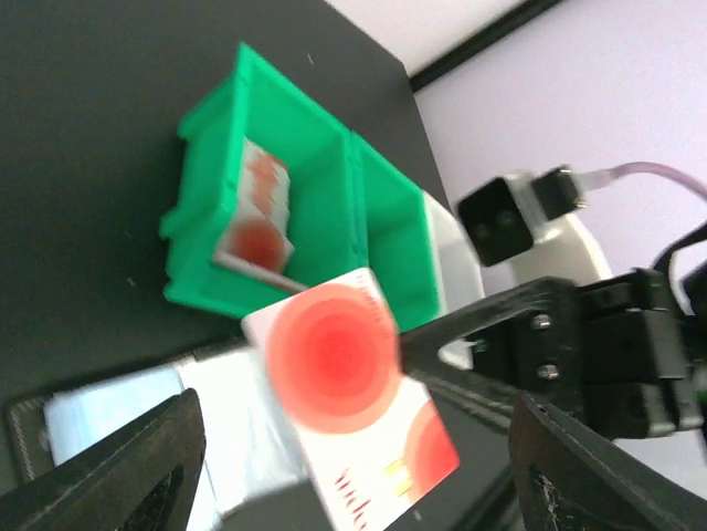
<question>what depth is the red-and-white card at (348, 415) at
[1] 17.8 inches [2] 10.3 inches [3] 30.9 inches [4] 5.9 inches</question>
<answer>4</answer>
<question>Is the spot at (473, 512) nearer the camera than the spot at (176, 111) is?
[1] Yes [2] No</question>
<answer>2</answer>
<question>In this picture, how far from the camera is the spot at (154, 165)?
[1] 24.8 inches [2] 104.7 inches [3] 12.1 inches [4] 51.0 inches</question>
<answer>3</answer>
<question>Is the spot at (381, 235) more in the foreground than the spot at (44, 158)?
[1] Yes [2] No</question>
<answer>2</answer>
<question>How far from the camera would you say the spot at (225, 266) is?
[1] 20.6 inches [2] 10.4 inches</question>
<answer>2</answer>
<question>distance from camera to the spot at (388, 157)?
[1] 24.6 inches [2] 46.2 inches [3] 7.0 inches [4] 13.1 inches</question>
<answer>1</answer>
